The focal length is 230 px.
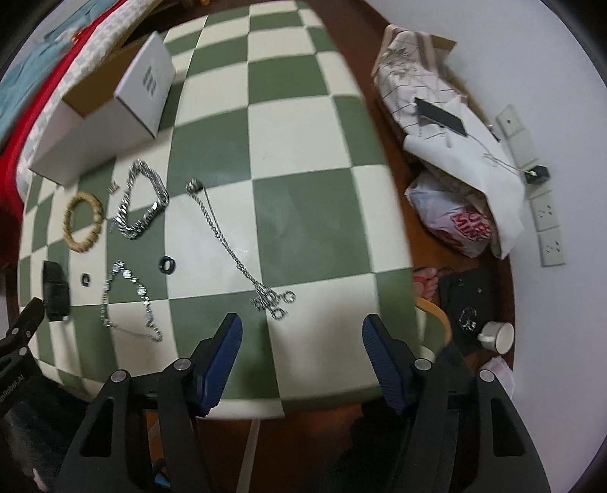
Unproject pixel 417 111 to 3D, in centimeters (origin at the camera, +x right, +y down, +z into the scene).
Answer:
(27.7, -35.2, 43.3)

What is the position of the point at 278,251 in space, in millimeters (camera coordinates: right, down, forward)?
(-16, -4, 156)

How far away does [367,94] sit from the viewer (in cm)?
66.6

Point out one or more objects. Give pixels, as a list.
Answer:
- long silver chain [231, 250]

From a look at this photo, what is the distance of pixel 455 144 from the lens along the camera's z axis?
1.331 ft

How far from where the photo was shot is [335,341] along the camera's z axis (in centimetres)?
14.8

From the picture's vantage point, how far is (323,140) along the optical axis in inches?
6.55

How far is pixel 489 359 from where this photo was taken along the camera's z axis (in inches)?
20.23

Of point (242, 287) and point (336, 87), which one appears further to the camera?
point (336, 87)

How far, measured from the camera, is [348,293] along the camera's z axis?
5.96 inches

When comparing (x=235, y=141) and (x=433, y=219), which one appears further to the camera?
(x=433, y=219)

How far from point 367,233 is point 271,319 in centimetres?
8.7

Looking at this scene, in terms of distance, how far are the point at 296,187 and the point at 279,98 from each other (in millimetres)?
95

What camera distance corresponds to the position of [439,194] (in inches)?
19.20

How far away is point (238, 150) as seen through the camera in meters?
0.167

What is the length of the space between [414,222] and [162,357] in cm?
63.6

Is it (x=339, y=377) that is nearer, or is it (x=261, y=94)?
(x=339, y=377)

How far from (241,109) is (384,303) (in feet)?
0.645
